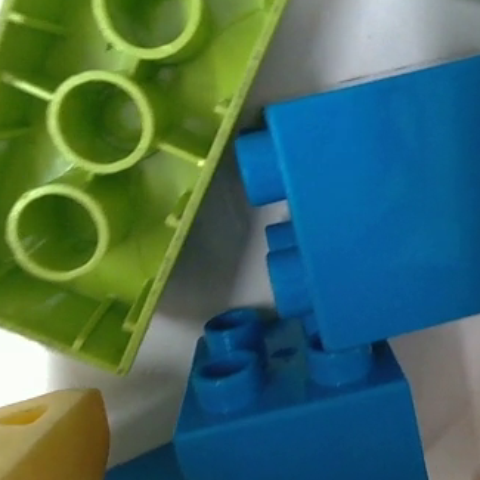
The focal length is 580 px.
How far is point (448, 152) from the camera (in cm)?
7.0
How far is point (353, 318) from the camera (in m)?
0.072
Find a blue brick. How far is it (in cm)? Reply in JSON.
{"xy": [303, 470], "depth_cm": 7.7}
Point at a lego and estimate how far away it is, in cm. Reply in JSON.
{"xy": [439, 185], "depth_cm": 7.0}
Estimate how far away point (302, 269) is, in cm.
7.2
